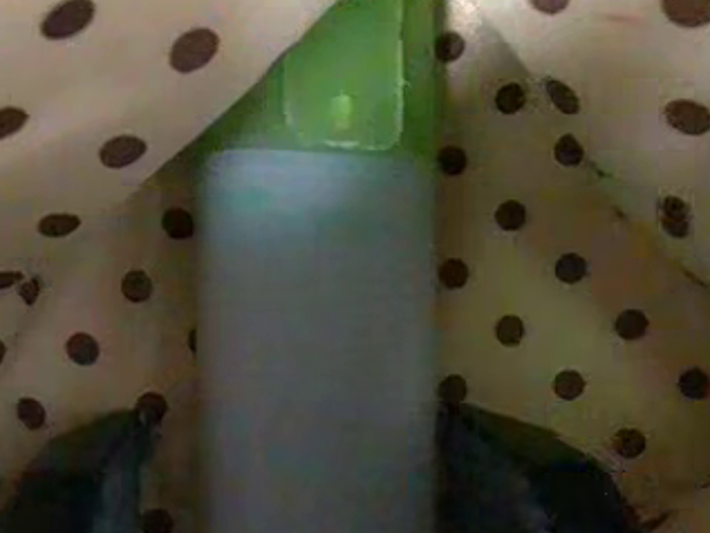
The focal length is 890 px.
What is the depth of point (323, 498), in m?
0.089
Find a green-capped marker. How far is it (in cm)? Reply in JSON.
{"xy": [323, 410], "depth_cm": 8.8}
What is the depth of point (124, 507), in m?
0.082
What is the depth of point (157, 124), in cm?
8.3
